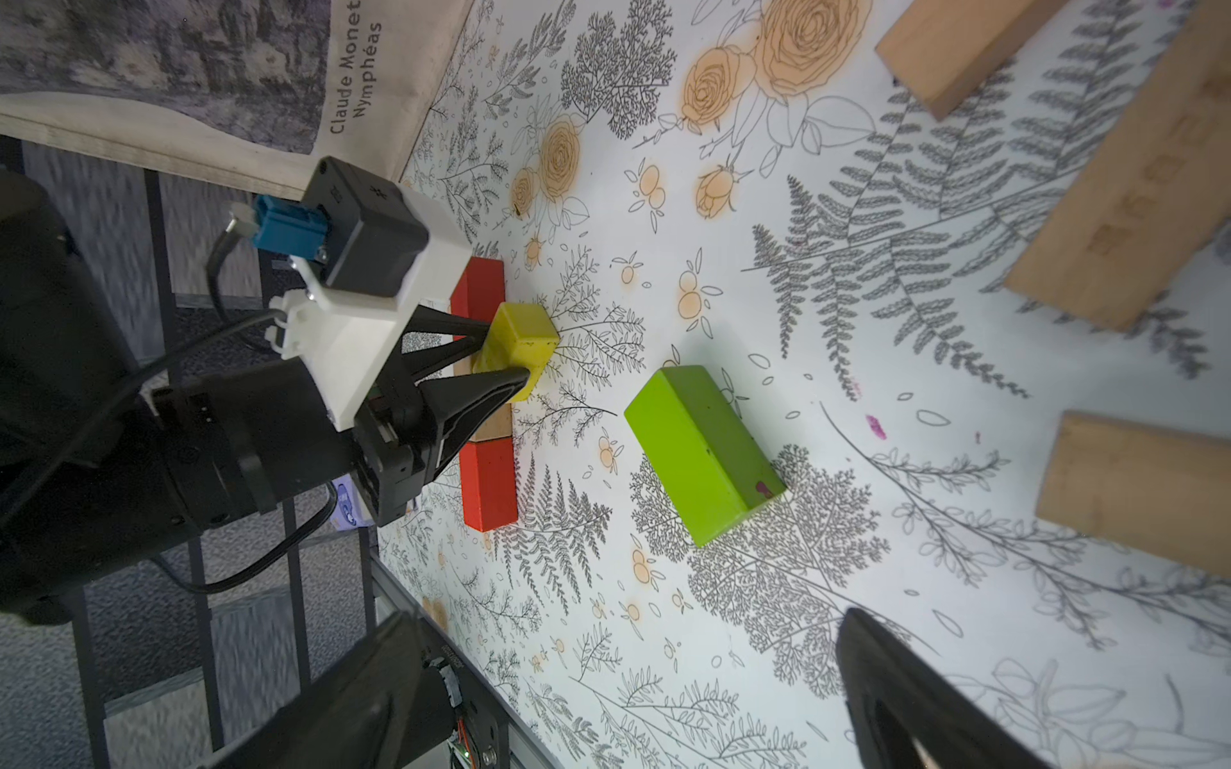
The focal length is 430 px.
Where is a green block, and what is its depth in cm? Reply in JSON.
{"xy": [706, 459], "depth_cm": 15.9}
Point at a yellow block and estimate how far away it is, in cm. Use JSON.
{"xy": [524, 341], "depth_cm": 25.5}
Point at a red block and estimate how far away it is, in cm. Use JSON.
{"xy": [479, 286], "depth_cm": 29.6}
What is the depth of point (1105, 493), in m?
0.099
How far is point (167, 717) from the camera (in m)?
0.503
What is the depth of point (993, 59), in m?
0.113
